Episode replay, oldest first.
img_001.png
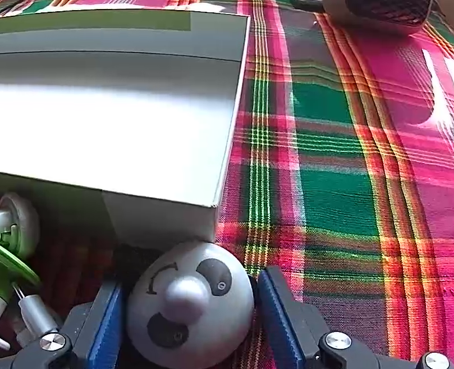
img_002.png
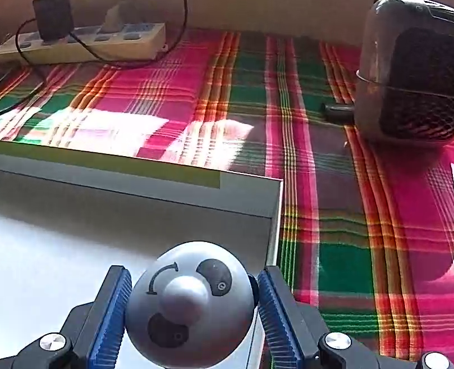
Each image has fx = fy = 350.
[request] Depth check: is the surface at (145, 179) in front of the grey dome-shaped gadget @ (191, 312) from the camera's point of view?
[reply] nope
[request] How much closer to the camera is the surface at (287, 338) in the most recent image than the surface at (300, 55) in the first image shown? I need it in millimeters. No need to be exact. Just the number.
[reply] 160
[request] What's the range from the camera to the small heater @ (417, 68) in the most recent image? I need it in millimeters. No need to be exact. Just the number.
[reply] 233
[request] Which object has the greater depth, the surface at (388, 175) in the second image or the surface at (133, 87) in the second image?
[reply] surface at (133, 87) in the second image
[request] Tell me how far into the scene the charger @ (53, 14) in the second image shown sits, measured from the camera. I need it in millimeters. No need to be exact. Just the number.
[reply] 382
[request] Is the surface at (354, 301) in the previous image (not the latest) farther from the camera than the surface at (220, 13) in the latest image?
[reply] nope
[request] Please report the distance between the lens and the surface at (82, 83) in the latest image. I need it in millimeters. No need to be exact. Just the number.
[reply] 355
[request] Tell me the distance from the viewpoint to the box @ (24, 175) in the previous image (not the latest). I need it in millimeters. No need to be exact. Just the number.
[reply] 107
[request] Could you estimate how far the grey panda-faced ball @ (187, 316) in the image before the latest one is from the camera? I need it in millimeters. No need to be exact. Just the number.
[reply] 98
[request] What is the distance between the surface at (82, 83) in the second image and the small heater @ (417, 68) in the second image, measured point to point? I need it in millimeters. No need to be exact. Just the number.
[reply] 338
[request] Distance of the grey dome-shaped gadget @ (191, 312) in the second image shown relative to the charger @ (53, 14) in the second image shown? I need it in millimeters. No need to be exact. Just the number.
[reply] 450
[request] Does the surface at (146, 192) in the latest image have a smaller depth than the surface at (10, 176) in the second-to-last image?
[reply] nope
